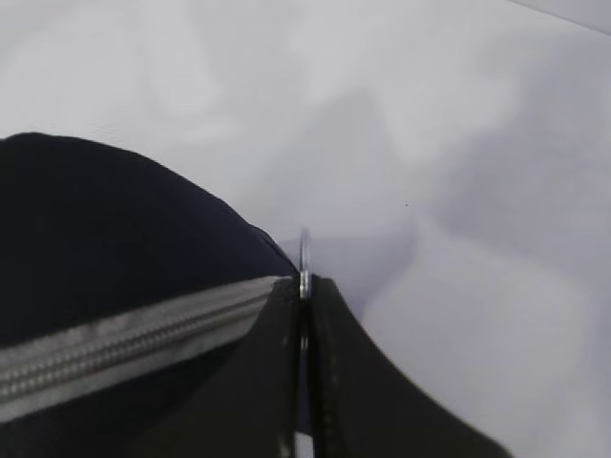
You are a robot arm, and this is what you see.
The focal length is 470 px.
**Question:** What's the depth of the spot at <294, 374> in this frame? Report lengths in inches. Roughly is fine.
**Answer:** 3 in

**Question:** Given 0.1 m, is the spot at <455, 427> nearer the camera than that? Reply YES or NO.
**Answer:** YES

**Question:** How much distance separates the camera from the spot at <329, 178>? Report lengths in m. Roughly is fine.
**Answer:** 0.35 m

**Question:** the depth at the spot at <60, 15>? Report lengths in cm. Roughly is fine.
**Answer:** 50 cm

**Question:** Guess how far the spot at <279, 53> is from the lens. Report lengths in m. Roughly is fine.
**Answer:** 0.42 m

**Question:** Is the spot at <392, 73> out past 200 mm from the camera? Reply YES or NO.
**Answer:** YES

